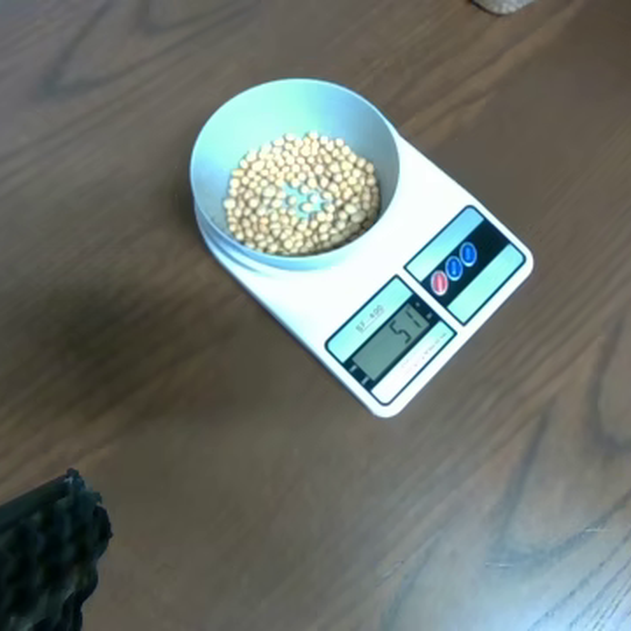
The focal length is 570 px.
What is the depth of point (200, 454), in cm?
34.9
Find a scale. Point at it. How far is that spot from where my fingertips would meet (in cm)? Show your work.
Where the fingertips would meet: at (372, 516), depth ≈ 9.5 cm
Scale: at (386, 300), depth ≈ 36.6 cm
Ahead = object depth - fingertip depth = 36.6 - 9.5 = 27.1 cm
Right of the fingertips ≈ 0.6 cm
Down from the fingertips ≈ -4.3 cm
Total distance = sqrt(ahead^2 + right^2 + down^2) = sqrt(27.1^2 + 0.6^2 + (-4.3)^2) = 27.4 cm
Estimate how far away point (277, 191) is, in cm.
35.3
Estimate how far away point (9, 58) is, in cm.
43.9
